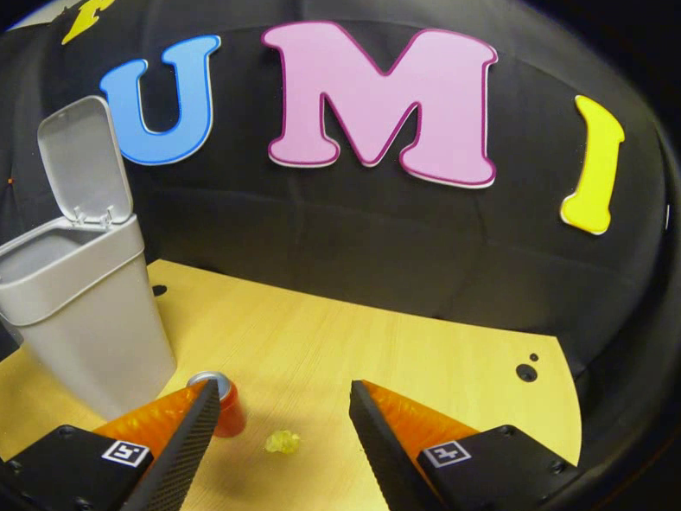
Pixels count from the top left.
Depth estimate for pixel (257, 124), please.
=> 39.6 centimeters
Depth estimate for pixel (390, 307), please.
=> 57.1 centimeters
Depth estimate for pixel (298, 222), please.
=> 49.2 centimeters
